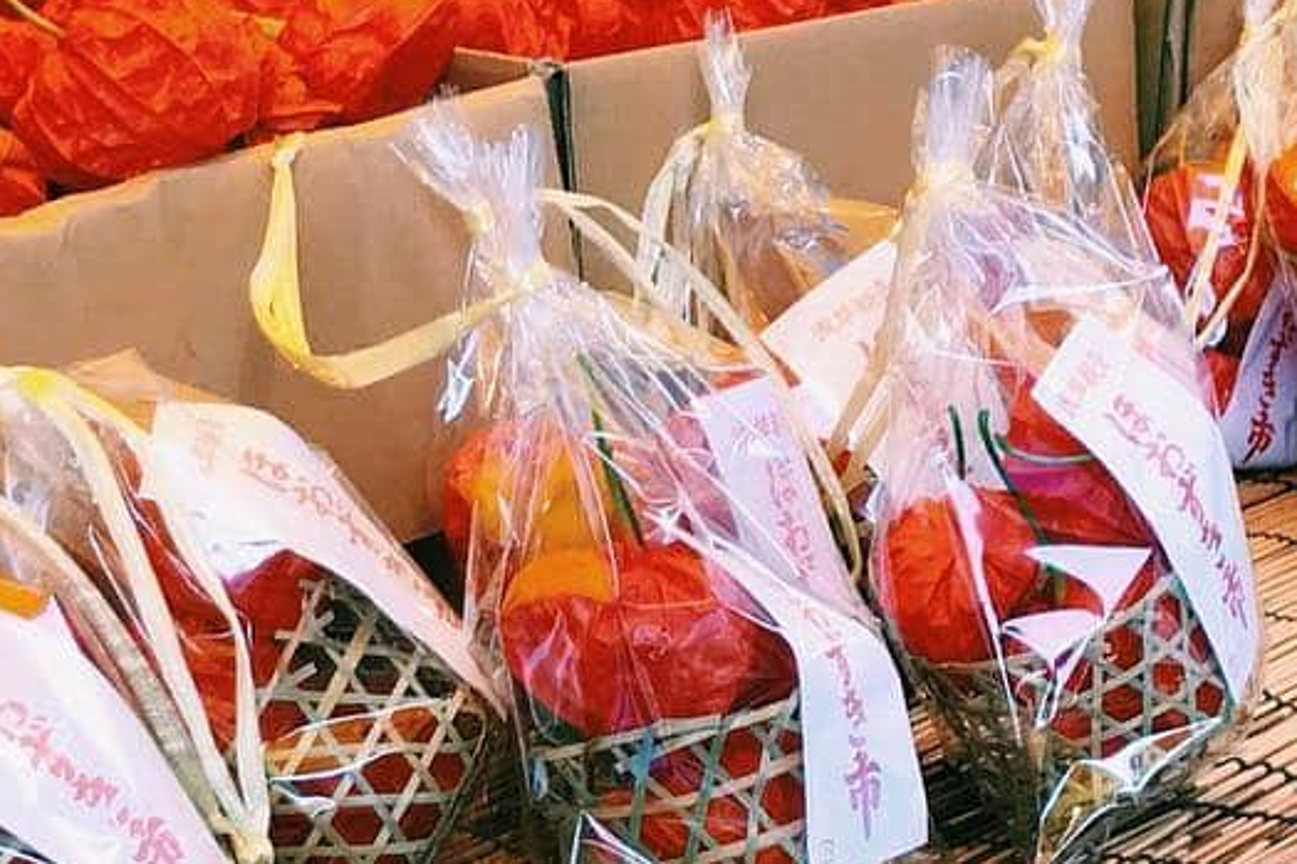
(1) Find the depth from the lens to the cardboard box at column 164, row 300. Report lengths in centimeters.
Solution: 117 centimetres
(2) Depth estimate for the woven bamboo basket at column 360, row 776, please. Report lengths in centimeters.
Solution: 108 centimetres
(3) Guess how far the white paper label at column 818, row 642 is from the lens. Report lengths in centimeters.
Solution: 108 centimetres
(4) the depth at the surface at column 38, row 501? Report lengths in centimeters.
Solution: 108 centimetres
